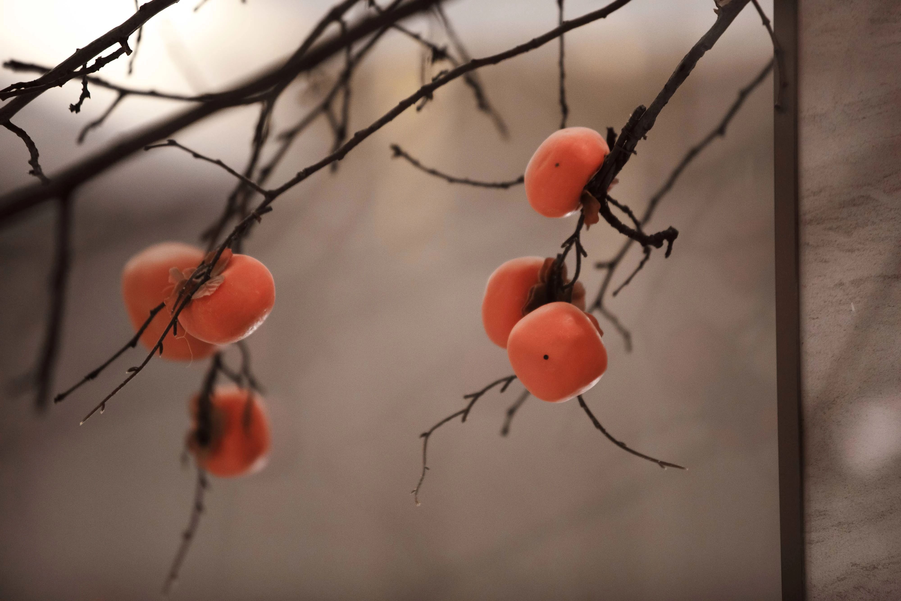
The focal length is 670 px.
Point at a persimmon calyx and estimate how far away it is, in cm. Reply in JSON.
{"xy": [197, 275], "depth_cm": 33.9}
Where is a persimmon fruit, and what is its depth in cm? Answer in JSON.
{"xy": [154, 292], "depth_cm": 41.7}
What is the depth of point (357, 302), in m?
0.600
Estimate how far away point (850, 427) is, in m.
0.459
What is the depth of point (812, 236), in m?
0.478
